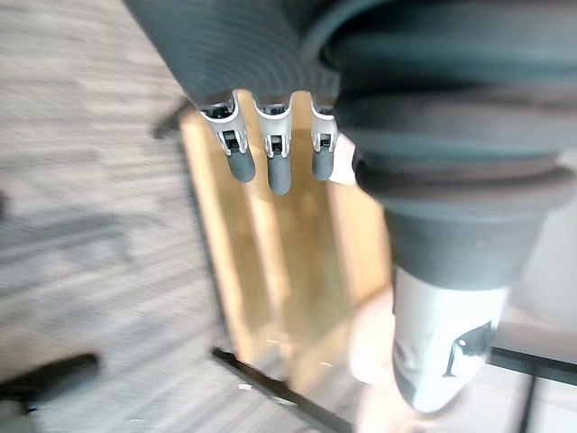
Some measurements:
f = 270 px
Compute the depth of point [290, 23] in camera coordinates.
roughly 5.1 cm

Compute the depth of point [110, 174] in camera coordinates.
roughly 51.5 cm

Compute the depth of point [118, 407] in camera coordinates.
roughly 51.4 cm

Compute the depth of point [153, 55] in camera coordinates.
roughly 56.4 cm

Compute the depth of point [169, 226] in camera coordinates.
roughly 58.7 cm

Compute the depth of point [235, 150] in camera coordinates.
roughly 14.0 cm

